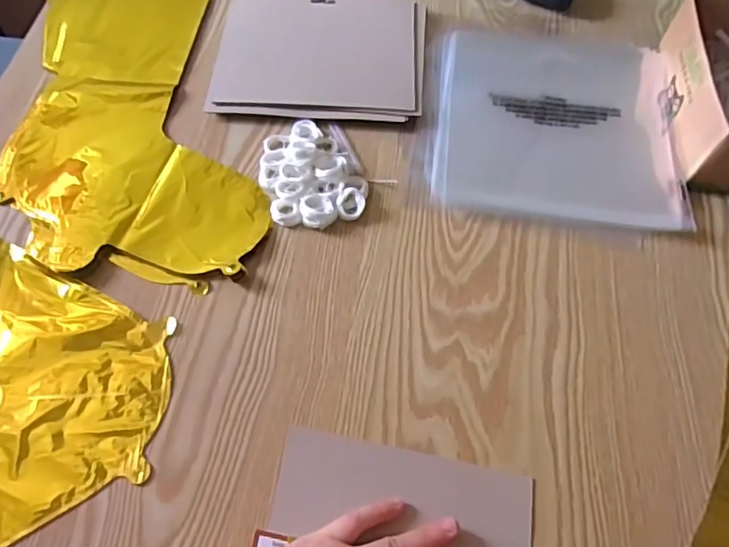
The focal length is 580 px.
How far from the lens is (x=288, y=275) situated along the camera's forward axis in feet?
1.548

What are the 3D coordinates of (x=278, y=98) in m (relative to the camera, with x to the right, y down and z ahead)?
(-0.086, -0.174, 0.564)

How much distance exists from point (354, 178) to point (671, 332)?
275 mm

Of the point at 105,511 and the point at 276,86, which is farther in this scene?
the point at 276,86

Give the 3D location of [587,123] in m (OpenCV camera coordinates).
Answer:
(0.205, -0.141, 0.561)

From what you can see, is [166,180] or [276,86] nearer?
[166,180]

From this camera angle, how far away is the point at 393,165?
0.536 metres

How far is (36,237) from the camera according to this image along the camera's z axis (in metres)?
0.479

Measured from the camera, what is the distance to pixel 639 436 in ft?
1.397

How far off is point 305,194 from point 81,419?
0.251 metres

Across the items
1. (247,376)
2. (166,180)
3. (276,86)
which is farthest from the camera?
(276,86)

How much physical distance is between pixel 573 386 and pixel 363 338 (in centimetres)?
15.4

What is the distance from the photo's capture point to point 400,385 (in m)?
0.433

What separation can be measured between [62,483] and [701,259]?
1.696ft

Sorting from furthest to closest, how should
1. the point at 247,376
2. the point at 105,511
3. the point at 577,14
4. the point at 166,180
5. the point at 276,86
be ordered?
1. the point at 577,14
2. the point at 276,86
3. the point at 166,180
4. the point at 247,376
5. the point at 105,511

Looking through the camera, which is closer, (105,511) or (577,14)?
(105,511)

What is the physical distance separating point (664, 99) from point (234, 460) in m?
0.513

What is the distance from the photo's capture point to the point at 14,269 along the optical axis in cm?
45.5

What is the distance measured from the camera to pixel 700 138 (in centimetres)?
51.2

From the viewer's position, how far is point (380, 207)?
20.13 inches

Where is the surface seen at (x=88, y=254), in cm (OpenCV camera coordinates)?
(-23.2, -1.6, 46.5)

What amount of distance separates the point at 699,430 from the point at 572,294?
0.402ft

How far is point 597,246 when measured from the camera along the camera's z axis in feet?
1.649
